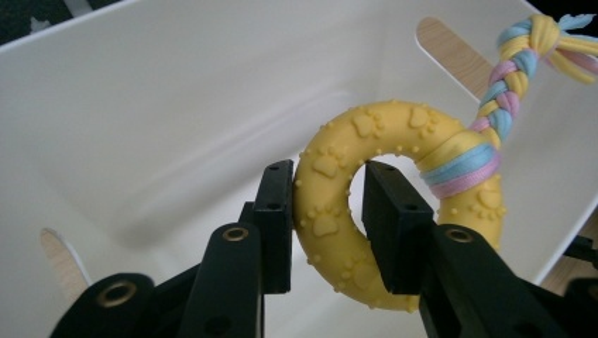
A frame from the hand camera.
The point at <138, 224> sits 8.8 in from the camera.
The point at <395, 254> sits 2.9 in from the camera.
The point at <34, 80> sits 4.9 in from the camera.
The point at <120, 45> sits 5.5 in from the camera.
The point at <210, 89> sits 8.0 in from the camera.
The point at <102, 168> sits 7.1 in from the camera.
